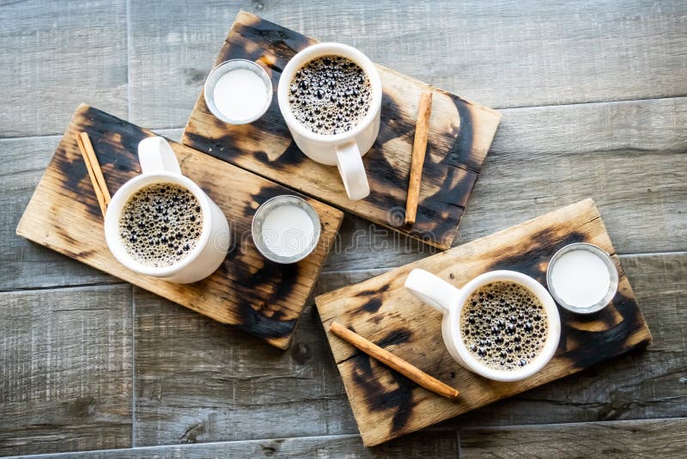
Say the depth of the white ceramic mug at (343, 141).
[A] 13 inches [B] 26 inches
-> [B]
Estimate how far from the lens the cinnamon stick at (417, 156) is.
[A] 57 inches [B] 29 inches [C] 14 inches [D] 115 inches
-> [B]
What's the camera's distance to the glass of milk at (582, 278)?
[A] 57 inches [B] 14 inches [C] 29 inches
-> [C]
